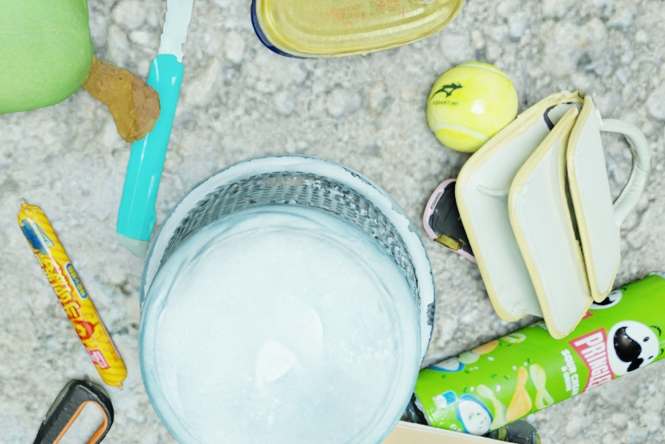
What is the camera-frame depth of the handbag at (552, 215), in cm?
56.1
